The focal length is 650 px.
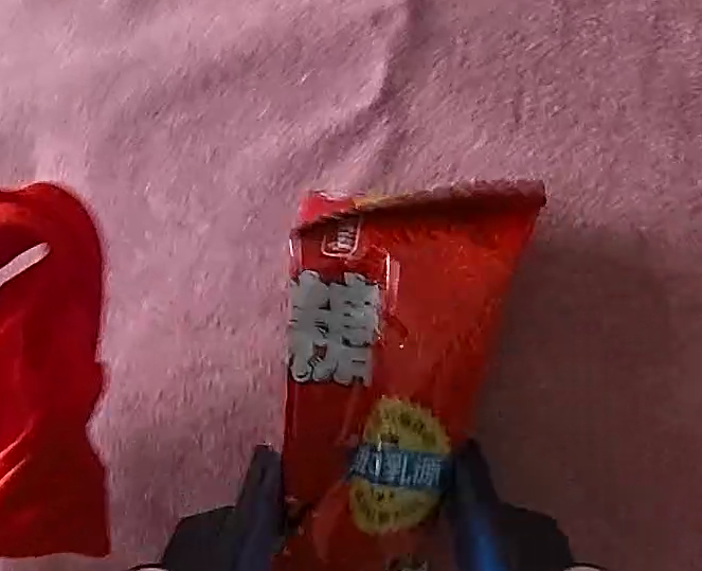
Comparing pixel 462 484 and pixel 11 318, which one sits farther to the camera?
pixel 462 484

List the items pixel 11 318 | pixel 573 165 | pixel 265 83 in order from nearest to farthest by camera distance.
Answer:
1. pixel 11 318
2. pixel 573 165
3. pixel 265 83

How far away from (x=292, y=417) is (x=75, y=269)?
0.154 ft

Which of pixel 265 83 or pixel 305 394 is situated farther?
pixel 265 83

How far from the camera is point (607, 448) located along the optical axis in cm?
12.3

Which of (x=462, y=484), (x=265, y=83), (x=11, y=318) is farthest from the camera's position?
(x=265, y=83)

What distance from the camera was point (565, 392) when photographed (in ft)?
0.415

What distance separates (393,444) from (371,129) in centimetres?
6.9

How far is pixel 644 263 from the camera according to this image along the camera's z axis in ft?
0.406

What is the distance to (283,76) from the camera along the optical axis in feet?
0.484

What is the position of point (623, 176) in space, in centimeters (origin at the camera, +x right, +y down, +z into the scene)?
(5.7, -2.3, 12.6)

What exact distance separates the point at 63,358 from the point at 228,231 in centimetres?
6.6

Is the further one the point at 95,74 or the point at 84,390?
the point at 95,74

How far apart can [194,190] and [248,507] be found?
0.083m

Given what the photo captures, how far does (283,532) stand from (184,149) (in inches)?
3.68

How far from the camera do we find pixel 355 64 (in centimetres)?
14.2

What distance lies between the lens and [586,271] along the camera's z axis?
0.127 meters

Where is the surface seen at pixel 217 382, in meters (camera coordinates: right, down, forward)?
(-0.031, 0.023, 0.148)

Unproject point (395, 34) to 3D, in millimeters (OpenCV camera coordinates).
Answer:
(10, -57, 140)

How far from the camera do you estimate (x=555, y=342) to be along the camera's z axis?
0.420 feet

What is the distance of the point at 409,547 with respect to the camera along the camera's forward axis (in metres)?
0.112

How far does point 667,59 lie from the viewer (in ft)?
0.406

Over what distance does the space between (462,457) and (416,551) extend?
20mm
